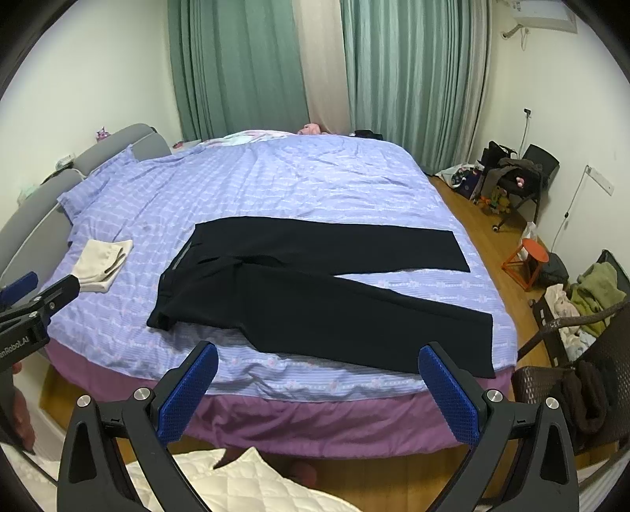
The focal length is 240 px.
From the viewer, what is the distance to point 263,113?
2.08 meters

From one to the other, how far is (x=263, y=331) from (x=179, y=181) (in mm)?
1100

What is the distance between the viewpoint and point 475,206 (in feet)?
6.57

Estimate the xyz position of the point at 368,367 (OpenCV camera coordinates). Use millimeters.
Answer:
(103, 203, 473)

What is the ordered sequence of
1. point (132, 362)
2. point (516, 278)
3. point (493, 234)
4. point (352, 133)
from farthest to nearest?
1. point (352, 133)
2. point (493, 234)
3. point (516, 278)
4. point (132, 362)

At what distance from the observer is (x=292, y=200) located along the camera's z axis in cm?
90.0

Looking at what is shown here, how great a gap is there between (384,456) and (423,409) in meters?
0.18

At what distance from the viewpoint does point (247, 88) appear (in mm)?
1864

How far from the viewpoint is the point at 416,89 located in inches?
69.96

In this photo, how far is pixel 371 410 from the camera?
1.487ft

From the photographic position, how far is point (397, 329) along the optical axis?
51.9cm

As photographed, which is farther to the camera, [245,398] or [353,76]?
[353,76]

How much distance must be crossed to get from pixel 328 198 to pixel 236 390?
28.96 inches

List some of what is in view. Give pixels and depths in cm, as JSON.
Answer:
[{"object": "purple cloth skirt", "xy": [315, 422], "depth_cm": 46.1}, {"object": "floor", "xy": [488, 244], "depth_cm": 160.8}]

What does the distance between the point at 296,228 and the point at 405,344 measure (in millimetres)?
481

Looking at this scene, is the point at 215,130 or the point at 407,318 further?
the point at 215,130

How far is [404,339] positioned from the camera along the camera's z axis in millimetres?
501

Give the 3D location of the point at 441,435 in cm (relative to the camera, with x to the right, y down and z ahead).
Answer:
(31.0, 41.8, 45.5)
